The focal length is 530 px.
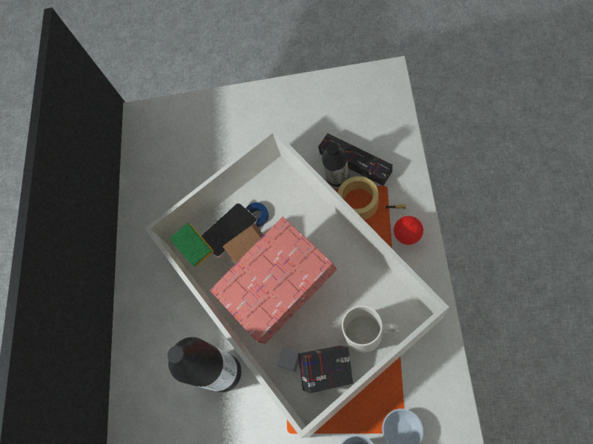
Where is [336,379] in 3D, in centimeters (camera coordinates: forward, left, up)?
(113.4, -8.7, -33.8)

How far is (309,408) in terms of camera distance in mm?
1176

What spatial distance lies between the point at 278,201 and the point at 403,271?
387mm

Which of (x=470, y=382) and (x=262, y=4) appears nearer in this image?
(x=470, y=382)

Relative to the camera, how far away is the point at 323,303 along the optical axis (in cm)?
125.8

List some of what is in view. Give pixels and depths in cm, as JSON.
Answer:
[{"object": "mug", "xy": [365, 328], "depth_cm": 121.7}, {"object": "bottle", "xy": [203, 365], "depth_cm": 99.8}, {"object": "sponge", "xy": [191, 245], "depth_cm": 123.6}]

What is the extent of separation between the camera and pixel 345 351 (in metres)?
1.150

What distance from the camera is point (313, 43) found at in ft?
8.503

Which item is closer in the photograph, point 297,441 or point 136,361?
point 297,441

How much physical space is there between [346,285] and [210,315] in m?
0.329

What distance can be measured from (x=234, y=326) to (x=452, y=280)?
109.8 centimetres

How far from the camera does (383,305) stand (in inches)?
48.63

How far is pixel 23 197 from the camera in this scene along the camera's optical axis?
105.1 cm

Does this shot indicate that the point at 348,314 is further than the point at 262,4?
No

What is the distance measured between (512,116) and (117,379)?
1.895 metres

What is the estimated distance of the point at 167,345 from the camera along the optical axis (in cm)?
128.0

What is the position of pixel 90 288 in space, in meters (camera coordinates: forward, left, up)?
(1.235, 0.482, -0.156)

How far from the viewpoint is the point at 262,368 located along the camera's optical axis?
1.223 m
